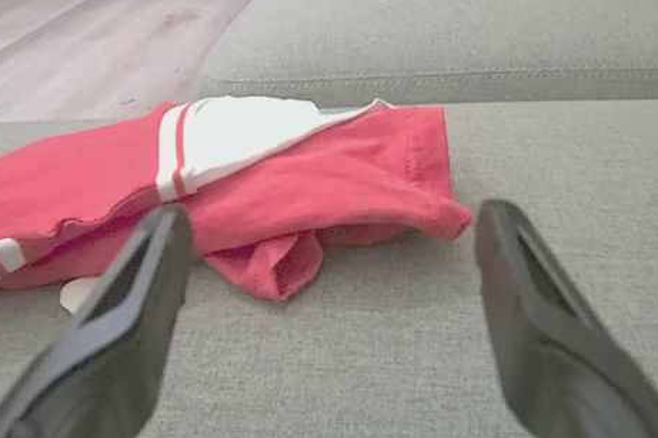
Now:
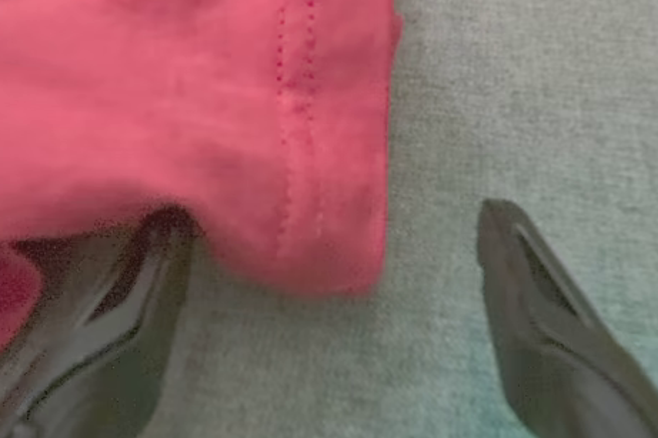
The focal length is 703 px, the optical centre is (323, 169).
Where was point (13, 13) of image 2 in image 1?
[307, 158]
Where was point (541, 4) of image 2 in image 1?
[505, 164]
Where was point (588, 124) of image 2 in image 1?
[532, 203]
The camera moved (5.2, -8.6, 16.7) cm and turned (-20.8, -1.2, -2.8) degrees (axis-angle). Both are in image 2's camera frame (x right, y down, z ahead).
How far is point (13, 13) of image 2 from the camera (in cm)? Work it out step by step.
Match in image 1: (307, 158)
Lens distortion: small
Corrected for the turn = (307, 158) rotated by (20.8, 1.2, 2.8) degrees = (328, -111)
Parallax in x = 328 − 13 = 315 px
Pixels from centre = 328 − 323 = 5 px
Depth = (focal length × move right − pixels from centre × move ahead) ÷ parallax = (703 × 5.2 − 5 × 16.7) ÷ 315 = (3655.6 − 83.5) ÷ 315 = 3572.1 ÷ 315 = 11.3 cm
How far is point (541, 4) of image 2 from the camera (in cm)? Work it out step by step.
Match in image 1: (505, 164)
Lens distortion: small
Corrected for the turn = (505, 164) rotated by (20.8, 1.2, 2.8) degrees = (541, -94)
Parallax in y = -94 − 4 = -98 px
Pixels from centre = -94 − 169 = -263 px
Depth = (focal length × move down − pixels from centre × move ahead) ÷ parallax = (703 × (-8.6) − (-263) × 16.7) ÷ (-98) = (-6045.8 − (-4392.1)) ÷ (-98) = -1653.7 ÷ (-98) = 16.9 cm
